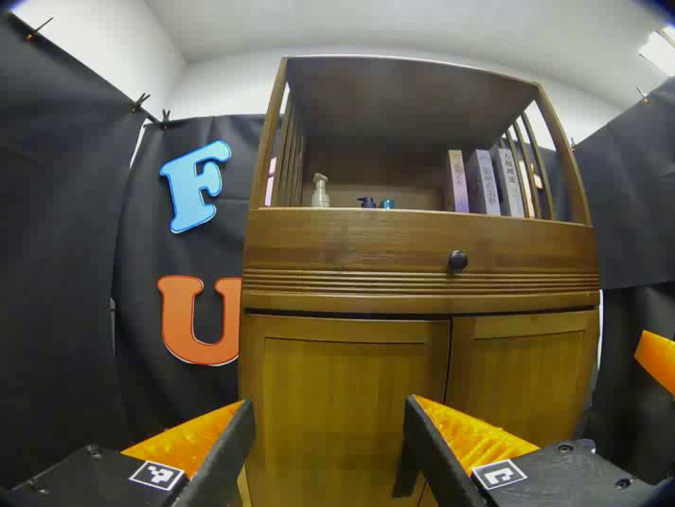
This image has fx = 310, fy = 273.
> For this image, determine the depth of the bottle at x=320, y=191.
about 76.7 cm
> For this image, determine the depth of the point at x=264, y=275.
about 37.2 cm
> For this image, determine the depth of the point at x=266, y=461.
about 32.4 cm
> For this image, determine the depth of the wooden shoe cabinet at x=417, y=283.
about 37.1 cm
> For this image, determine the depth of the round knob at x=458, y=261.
about 36.4 cm
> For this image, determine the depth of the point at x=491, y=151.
about 71.6 cm
